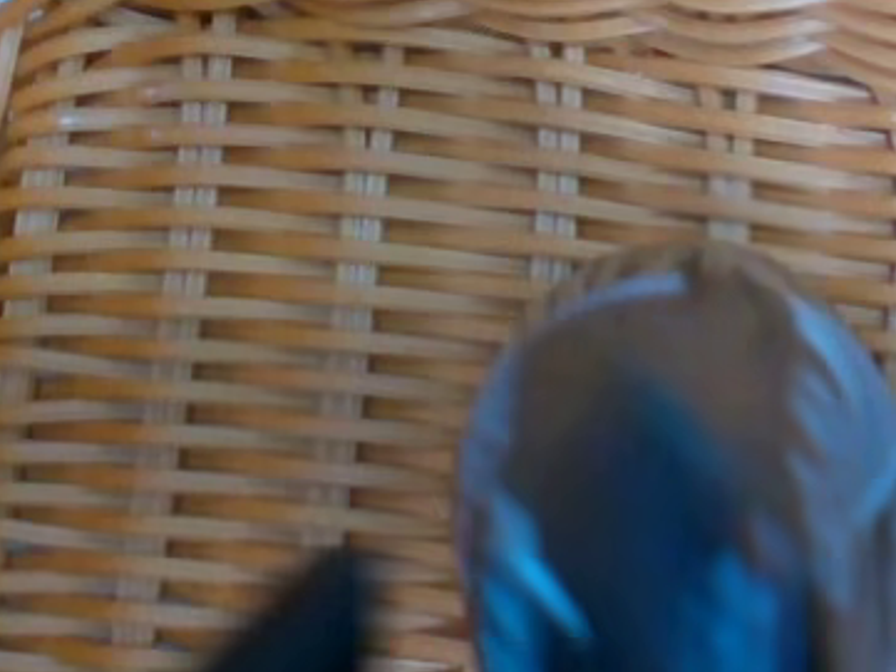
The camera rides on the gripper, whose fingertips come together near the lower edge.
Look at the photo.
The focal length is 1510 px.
> Quick check: fingertips to the orange woven basket at <311, 18>, along the approach axis, how far? Report lengths in centimetres.
9.3 centimetres
> On which side, left or right, of the fingers is the orange woven basket at <311, 18>?
left
> Gripper vs the orange woven basket at <311, 18> in the camera picture: move up or move down to point straight at it?
up
